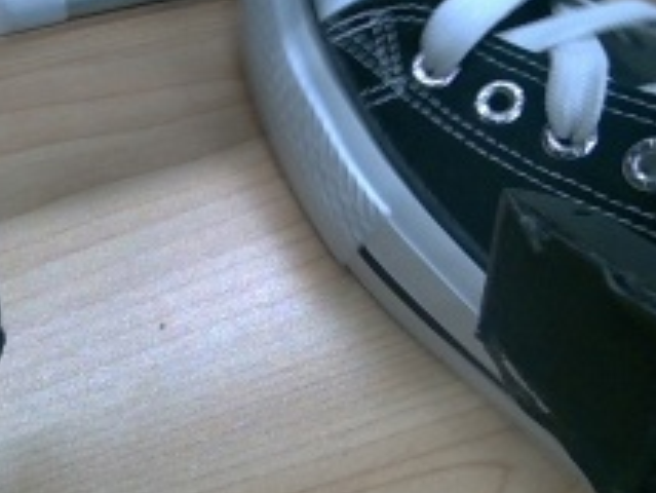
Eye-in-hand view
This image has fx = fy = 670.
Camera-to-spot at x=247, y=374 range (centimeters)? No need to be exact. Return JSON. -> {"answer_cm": 15}
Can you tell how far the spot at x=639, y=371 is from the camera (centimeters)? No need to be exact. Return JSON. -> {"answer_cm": 8}
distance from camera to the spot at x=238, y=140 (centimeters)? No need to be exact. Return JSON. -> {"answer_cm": 18}
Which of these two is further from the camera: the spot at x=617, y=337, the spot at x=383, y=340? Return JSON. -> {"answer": "spot at x=383, y=340"}
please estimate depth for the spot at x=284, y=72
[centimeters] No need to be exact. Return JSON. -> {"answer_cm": 17}
